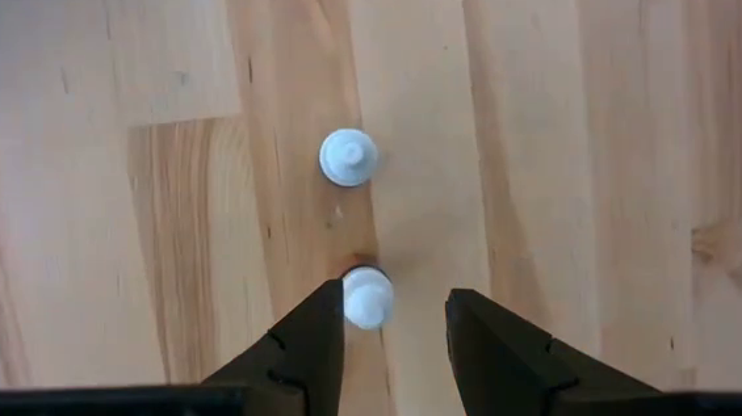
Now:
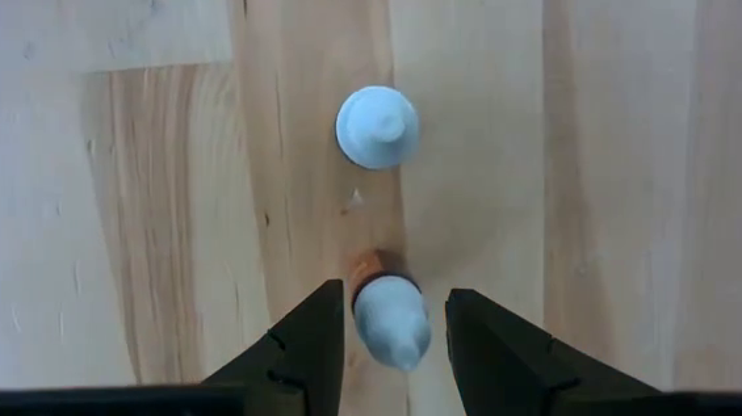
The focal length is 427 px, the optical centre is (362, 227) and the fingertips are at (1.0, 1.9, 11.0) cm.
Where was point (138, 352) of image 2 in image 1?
[166, 342]
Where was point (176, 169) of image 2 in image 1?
[199, 197]
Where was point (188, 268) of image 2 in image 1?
[207, 274]
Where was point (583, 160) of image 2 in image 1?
[511, 177]
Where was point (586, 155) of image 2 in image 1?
[513, 173]
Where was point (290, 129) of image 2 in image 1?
[286, 162]
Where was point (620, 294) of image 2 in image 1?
[552, 282]
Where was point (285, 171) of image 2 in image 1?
[282, 195]
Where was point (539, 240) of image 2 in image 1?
[483, 241]
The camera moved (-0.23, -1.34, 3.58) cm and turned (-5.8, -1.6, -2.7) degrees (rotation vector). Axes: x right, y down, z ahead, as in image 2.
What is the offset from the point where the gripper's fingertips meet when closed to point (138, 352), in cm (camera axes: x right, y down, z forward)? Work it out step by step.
Match in image 1: (166, 342)
Lens distortion: small
With the camera's turn undone = (166, 342) rotated by (5.8, 1.6, 2.7) degrees = (180, 287)
Shift in y = 287 − 352 = -65 px
Pixels from centre = 287 − 227 = 60 px
Depth = (focal length × move down − pixels from centre × move ahead) / shift = (427 × (-1.34) − 60 × 3.58) / (-65) = (-572.18 − 214.8) / (-65) = -786.98 / (-65) = 12.1 cm
Right of the camera = (x − centre x) × depth / focal length = (138 − 362) × 12.1 / 427 = -6.3 cm
Down from the camera = (y − centre y) × depth / focal length = (352 − 227) × 12.1 / 427 = 3.5 cm
Offset = (right, down, depth) − fingertips = (-6.3, 3.5, 12.1) − (1.0, 1.9, 11.0) = (-7.3, 1.6, 1.1) cm
Between the fingers? no
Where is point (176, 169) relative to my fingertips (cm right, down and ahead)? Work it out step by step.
Match in image 1: (199, 197)
Lens distortion: small
With the camera's turn undone = (199, 197) rotated by (5.8, 1.6, 2.7) degrees = (213, 146)
Shift in x = 213 − 176 = 37 px
Pixels from centre = 213 − 362 = -149 px
Depth = (focal length × move right − pixels from centre × move ahead) / shift = (427 × (-0.23) − (-149) × 3.58) / 37 = (-98.21 − (-533.42)) / 37 = 435.21 / 37 = 11.8 cm
Right of the camera = (x − centre x) × depth / focal length = (176 − 362) × 11.8 / 427 = -5.1 cm
Down from the camera = (y − centre y) × depth / focal length = (169 − 227) × 11.8 / 427 = -1.6 cm
Offset = (right, down, depth) − fingertips = (-5.1, -1.6, 11.8) − (1.0, 1.9, 11.0) = (-6.1, -3.5, 0.8) cm
Between the fingers? no
